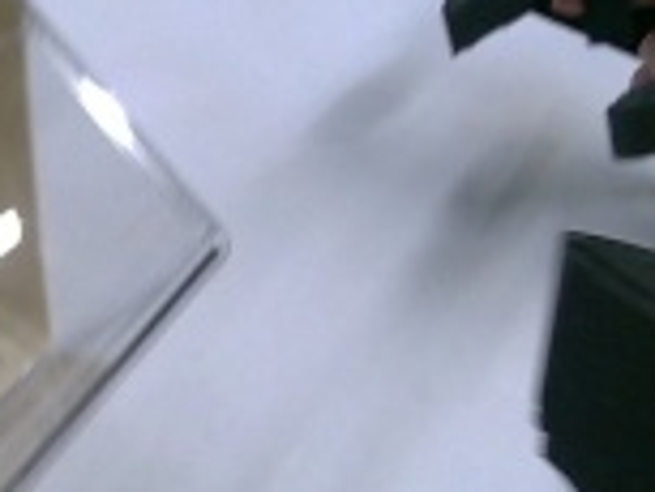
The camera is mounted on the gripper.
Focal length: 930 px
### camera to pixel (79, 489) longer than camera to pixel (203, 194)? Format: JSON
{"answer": false}

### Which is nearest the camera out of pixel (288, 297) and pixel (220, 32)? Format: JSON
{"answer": "pixel (288, 297)"}

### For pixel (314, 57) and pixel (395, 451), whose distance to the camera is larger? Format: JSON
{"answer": "pixel (314, 57)"}

